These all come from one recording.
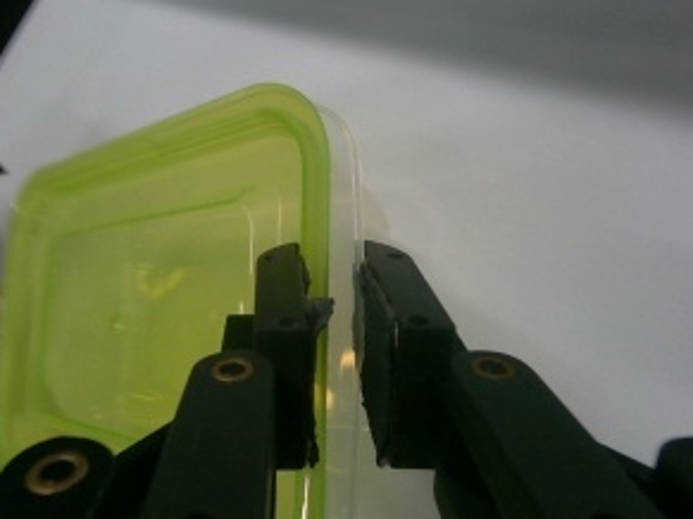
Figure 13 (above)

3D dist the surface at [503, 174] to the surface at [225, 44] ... 16.8 cm
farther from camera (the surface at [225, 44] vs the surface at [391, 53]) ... the surface at [225, 44]
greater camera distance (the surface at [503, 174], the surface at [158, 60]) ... the surface at [158, 60]
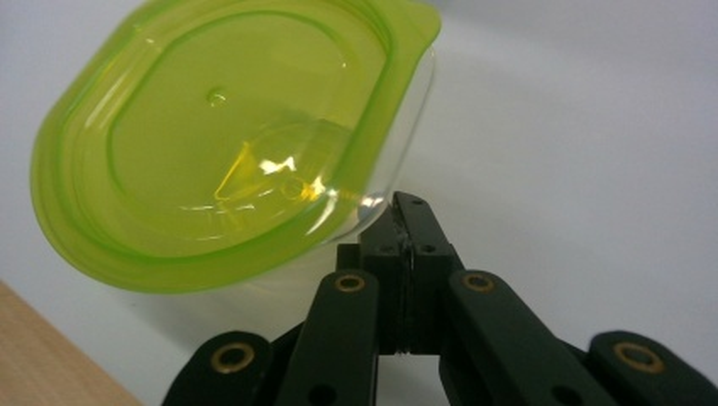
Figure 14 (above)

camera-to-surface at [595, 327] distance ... 12.6 cm
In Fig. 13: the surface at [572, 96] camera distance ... 15.8 cm
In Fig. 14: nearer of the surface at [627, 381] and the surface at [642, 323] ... the surface at [627, 381]
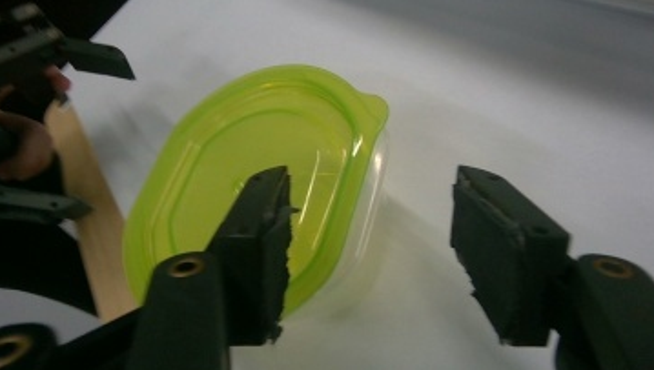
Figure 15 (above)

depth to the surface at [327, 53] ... 24.8 cm
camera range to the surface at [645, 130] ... 14.2 cm
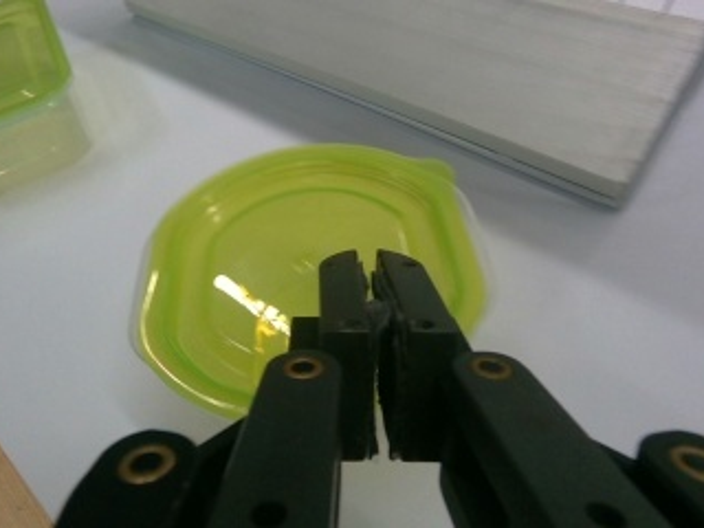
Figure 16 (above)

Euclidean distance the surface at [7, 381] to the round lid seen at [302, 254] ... 14.6 cm
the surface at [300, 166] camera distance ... 19.6 cm
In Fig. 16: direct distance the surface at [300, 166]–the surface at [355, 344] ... 13.1 cm
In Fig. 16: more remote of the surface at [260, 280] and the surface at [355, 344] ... the surface at [260, 280]
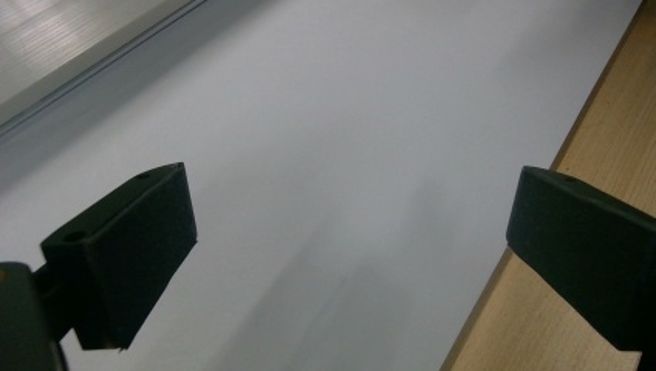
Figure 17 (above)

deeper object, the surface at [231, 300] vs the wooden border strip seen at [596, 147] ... the wooden border strip seen at [596, 147]
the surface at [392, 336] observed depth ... 12.3 cm
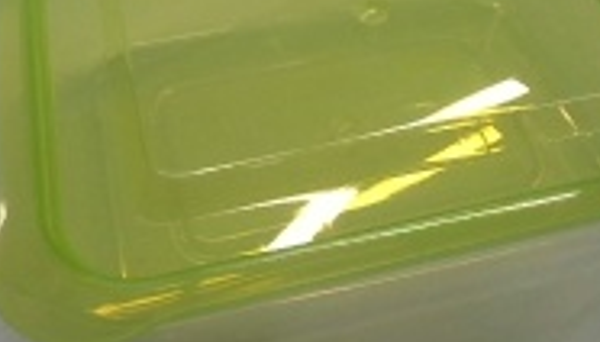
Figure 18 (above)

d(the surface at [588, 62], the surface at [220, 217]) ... 11.5 cm
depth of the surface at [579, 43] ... 20.8 cm
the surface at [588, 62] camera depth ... 20.4 cm
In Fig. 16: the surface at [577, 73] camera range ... 26.8 cm
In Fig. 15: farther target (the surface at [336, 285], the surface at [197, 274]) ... the surface at [336, 285]
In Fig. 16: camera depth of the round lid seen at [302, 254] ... 18.2 cm
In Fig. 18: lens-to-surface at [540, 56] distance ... 20.2 cm
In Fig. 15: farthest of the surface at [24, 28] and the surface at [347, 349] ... the surface at [24, 28]
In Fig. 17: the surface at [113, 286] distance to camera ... 6.5 cm
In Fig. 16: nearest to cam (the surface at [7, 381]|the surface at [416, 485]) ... the surface at [416, 485]
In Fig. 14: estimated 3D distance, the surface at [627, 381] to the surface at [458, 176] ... 10.5 cm
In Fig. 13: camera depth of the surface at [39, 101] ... 35.8 cm
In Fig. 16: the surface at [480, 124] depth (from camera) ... 24.9 cm
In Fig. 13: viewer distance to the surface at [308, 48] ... 22.3 cm
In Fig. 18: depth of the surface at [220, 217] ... 16.9 cm
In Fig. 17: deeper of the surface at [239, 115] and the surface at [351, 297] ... the surface at [239, 115]
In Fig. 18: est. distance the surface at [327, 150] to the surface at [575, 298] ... 6.6 cm
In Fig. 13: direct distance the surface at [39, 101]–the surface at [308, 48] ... 25.2 cm
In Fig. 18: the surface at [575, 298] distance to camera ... 16.6 cm
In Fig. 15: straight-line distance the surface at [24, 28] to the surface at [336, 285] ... 24.1 cm
